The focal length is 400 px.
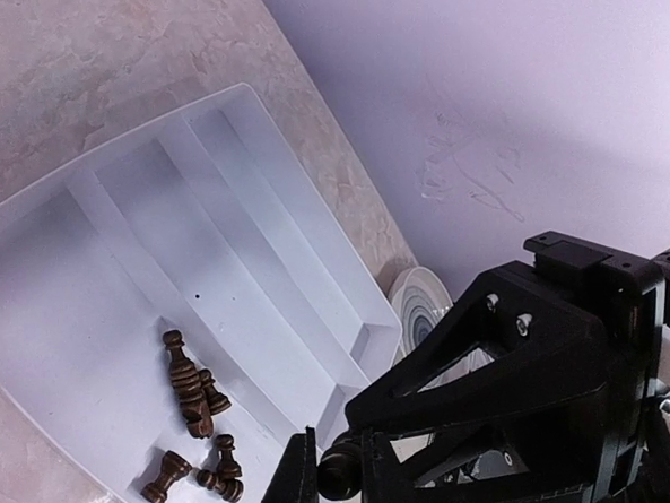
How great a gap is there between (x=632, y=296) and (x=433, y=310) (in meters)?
0.430

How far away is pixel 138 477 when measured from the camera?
171mm

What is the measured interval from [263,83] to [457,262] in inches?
16.03

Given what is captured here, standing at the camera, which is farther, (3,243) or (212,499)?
(212,499)

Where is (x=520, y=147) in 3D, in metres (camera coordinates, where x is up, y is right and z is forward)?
(0.141, 0.252, 0.491)

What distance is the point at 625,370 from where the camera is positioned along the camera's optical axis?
3.54 inches

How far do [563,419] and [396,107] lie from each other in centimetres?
48.8

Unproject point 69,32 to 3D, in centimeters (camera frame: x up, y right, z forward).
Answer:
(15.3, -18.5, 20.6)

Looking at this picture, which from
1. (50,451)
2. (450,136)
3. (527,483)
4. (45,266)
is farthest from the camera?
(450,136)

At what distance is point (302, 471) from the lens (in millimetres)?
73

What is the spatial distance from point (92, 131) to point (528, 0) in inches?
19.22

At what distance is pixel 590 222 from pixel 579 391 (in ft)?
1.713

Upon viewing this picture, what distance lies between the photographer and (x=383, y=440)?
86mm

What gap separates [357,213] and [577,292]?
34.9 centimetres

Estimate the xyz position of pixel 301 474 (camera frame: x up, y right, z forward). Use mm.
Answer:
(-45, -7, 72)

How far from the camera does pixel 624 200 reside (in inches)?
18.39

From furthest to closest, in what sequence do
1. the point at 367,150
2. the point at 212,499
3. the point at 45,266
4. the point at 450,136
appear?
1. the point at 367,150
2. the point at 450,136
3. the point at 212,499
4. the point at 45,266

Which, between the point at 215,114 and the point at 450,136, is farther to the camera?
the point at 450,136

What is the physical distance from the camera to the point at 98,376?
175mm

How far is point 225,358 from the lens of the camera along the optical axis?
8.53 inches

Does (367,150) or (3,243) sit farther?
(367,150)

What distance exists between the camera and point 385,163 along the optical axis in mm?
575

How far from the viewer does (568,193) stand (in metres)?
0.497
